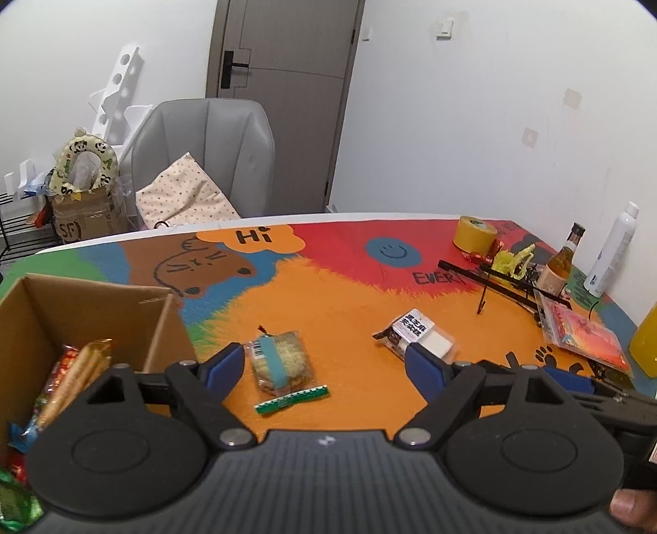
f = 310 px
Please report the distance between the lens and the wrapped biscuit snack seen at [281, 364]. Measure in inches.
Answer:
About 9.8 inches from the camera.
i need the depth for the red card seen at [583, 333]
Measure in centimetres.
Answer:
It's 34.0 centimetres away.
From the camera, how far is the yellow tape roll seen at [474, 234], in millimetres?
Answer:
Estimated at 503 millimetres.
